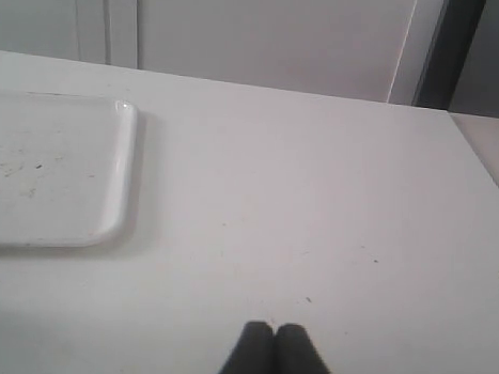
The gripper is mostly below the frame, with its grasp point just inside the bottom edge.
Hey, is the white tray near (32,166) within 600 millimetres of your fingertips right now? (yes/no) Yes
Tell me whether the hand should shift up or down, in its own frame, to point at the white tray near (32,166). Down
